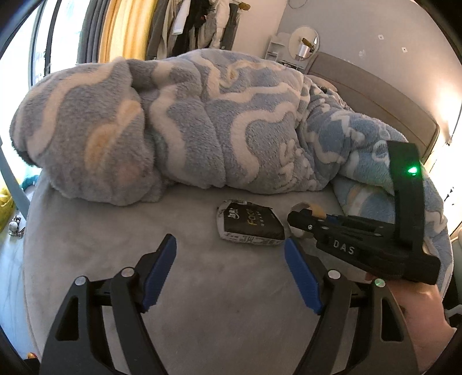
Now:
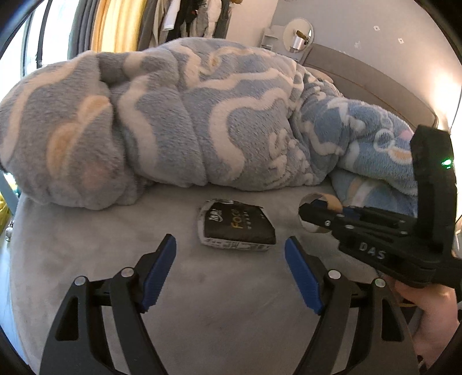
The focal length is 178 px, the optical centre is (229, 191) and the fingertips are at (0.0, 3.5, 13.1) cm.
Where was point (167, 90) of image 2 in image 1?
[193, 100]
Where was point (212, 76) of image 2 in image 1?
[230, 89]
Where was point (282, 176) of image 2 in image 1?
[289, 181]
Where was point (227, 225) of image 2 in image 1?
[243, 222]
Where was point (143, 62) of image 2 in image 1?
[171, 72]
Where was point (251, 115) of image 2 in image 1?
[266, 127]
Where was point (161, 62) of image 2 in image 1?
[188, 74]
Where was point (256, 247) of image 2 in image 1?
[268, 242]
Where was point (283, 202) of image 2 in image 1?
[289, 205]
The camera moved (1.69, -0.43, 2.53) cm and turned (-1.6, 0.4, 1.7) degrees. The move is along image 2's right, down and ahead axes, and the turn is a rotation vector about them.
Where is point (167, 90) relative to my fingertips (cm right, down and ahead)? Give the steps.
Same point in image 1: (193, 100)
Lens distortion: too large to triangulate
Depth by eye ~ 14.6 cm
Right of the camera ~ -6.1 cm
Down from the camera ~ -9.9 cm
Offset = (right, down, depth) - fingertips = (-6.1, -9.9, 14.6) - (0.0, 3.5, 13.1) = (-6.1, -13.4, 1.5) cm
Would closing now pinch that exact spot? no
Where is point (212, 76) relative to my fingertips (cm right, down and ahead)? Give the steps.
Same point in image 1: (230, 89)
Lens distortion: too large to triangulate
Depth by eye ~ 18.0 cm
Right of the camera ~ -2.1 cm
Down from the camera ~ -13.8 cm
Offset = (right, down, depth) - fingertips = (-2.1, -13.8, 18.0) - (0.0, 3.5, 13.1) = (-2.1, -17.3, 4.9) cm
Would closing now pinch that exact spot? no
